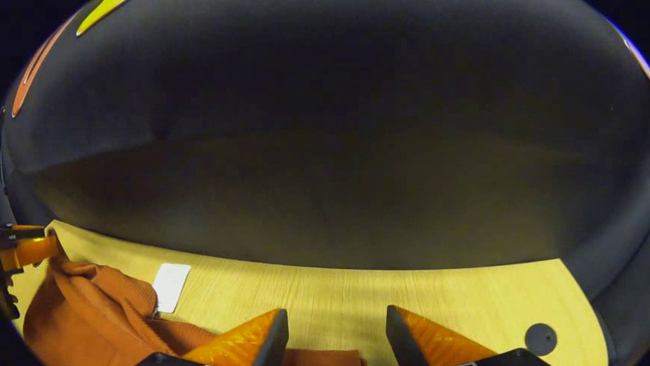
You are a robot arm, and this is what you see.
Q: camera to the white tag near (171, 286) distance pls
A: ~0.230 metres
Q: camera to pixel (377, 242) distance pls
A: ~0.223 metres
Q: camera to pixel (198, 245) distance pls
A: ~0.261 metres
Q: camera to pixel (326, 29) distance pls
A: ~0.106 metres
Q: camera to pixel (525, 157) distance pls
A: ~0.142 metres
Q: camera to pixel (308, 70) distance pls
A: ~0.123 metres
